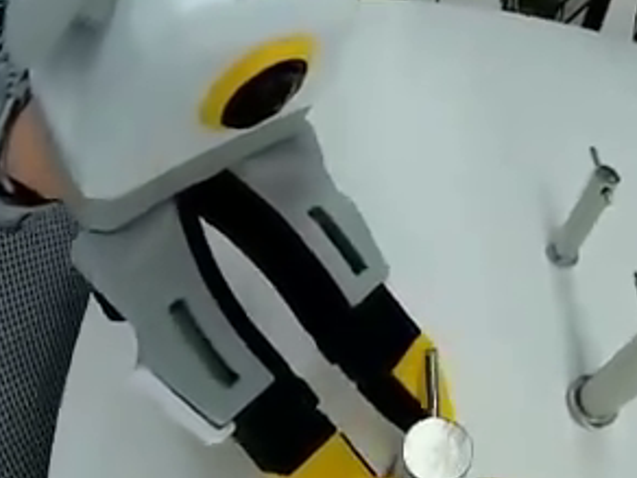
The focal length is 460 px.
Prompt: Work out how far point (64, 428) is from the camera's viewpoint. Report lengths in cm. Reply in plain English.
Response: Looking through the camera, point (64, 428) is about 18 centimetres away.

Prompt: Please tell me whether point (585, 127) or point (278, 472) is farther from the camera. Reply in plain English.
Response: Comparing point (278, 472) and point (585, 127), the more distant object is point (585, 127).

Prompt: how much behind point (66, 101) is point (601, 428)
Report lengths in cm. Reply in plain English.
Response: Measured from the camera, point (601, 428) sits behind point (66, 101) by 8 centimetres.

